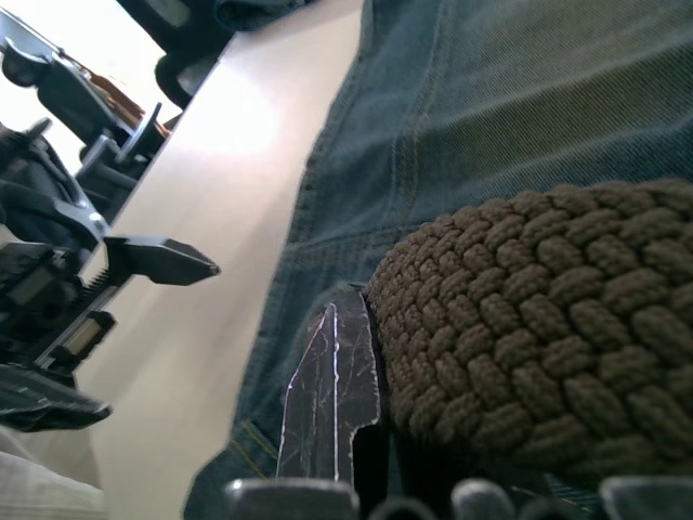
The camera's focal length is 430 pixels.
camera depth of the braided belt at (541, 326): 2 inches
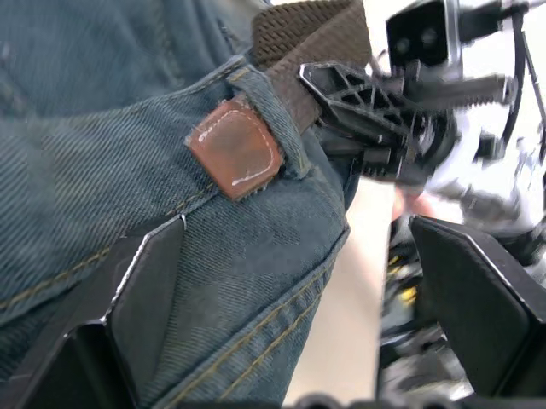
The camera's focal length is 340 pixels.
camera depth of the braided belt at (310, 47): 6 inches
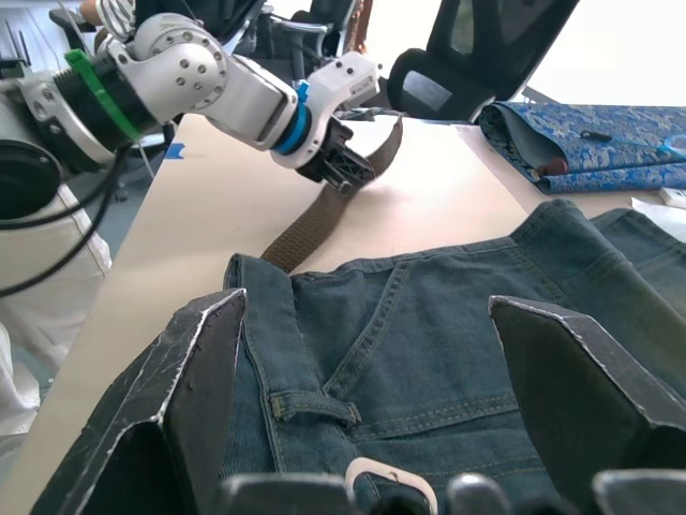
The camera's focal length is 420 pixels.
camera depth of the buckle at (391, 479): 8 inches
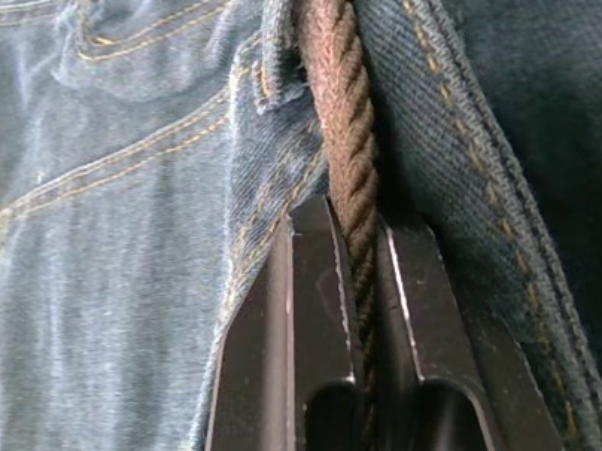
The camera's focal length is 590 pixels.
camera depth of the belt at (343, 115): 3 inches
